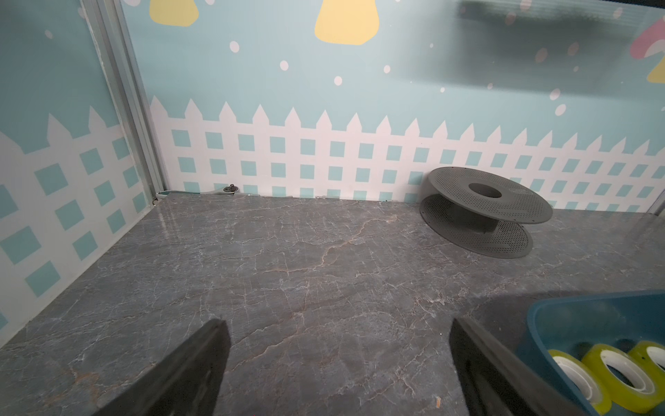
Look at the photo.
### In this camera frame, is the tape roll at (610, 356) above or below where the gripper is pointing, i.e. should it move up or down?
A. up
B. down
B

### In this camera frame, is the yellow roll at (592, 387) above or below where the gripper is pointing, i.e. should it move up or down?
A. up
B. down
B

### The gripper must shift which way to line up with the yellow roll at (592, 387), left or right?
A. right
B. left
A

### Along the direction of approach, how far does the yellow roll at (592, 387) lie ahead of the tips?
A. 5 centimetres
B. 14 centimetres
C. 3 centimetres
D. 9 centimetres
A

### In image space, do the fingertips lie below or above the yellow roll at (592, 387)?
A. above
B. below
A

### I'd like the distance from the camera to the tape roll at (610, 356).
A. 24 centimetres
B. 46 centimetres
A

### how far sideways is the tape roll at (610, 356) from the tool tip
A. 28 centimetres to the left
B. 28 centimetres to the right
B

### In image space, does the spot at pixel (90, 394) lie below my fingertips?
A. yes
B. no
A

